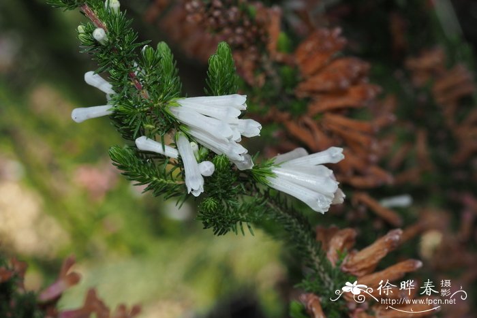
The flower cluster at pixel (197, 124) is how far from the narrow flower tube at pixel (218, 124)?
Answer: The straight-line distance between the narrow flower tube at pixel (218, 124) and the flower cluster at pixel (197, 124) is 6 millimeters.
In the real world which is larger: the flower cluster at pixel (197, 124) or the narrow flower tube at pixel (218, 124)?
Answer: Comparing the flower cluster at pixel (197, 124) and the narrow flower tube at pixel (218, 124), the one that measures more along its longest axis is the flower cluster.
